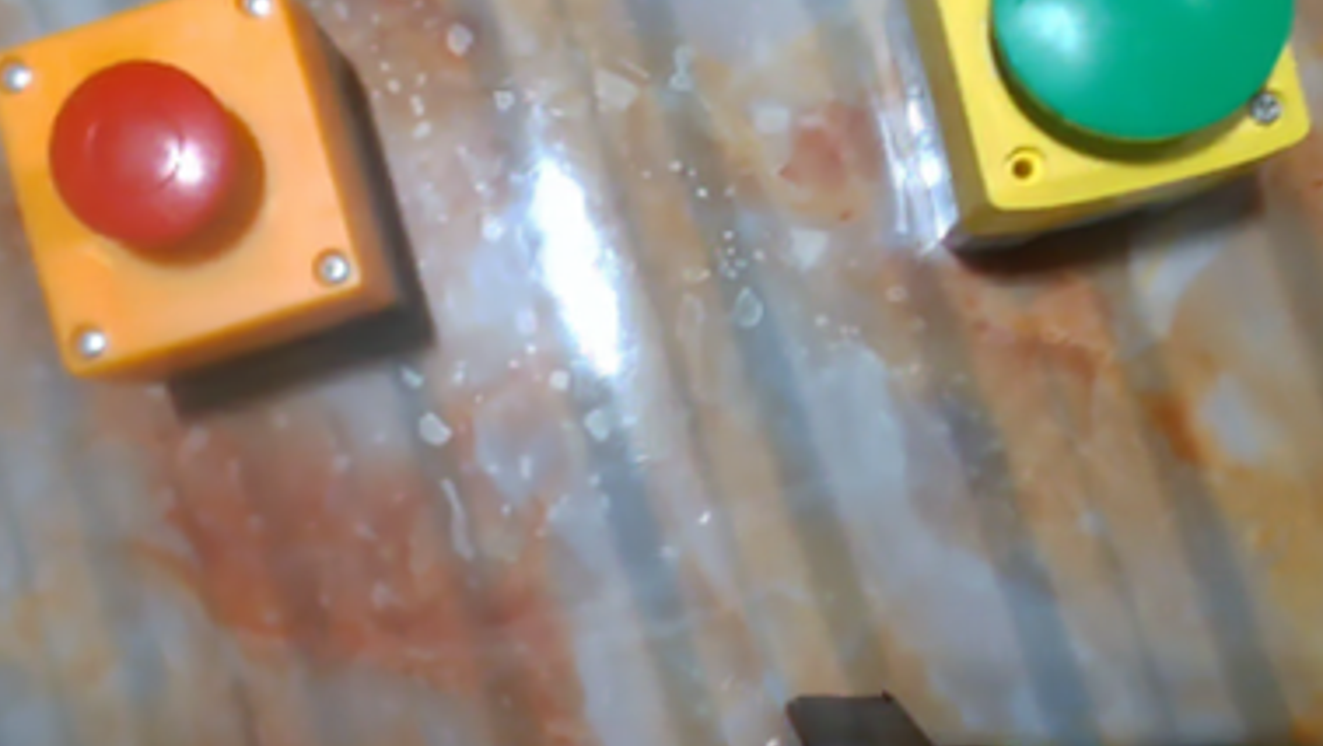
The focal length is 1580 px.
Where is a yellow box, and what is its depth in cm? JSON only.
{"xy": [1037, 180], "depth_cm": 34.5}
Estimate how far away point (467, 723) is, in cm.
41.3
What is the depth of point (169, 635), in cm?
42.0
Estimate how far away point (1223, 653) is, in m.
0.399
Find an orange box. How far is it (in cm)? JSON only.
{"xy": [166, 306], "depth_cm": 35.9}
